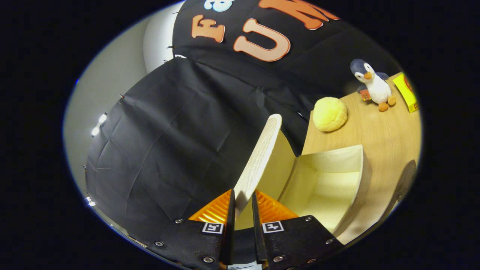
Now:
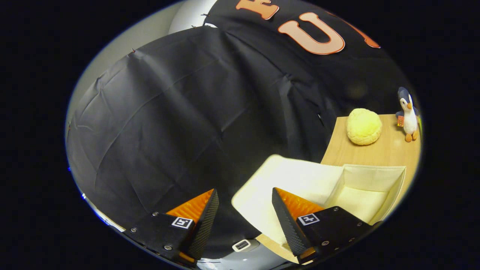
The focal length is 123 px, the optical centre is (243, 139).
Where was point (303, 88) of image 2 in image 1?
[275, 95]
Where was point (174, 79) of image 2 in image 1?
[168, 119]
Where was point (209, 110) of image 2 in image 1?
[202, 137]
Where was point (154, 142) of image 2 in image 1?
[169, 170]
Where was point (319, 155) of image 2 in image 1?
hidden
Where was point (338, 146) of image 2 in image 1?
[312, 138]
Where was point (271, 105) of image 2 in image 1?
[254, 119]
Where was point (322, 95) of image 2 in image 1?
[295, 95]
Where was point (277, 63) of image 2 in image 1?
[246, 80]
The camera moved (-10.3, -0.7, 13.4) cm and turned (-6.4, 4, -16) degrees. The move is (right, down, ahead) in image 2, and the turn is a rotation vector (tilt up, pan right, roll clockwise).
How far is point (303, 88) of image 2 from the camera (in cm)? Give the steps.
In image 1: (275, 95)
Lens distortion: too large to triangulate
Depth ≈ 68.5 cm
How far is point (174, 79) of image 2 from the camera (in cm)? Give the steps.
In image 1: (168, 119)
Lens distortion: too large to triangulate
Depth ≈ 46.4 cm
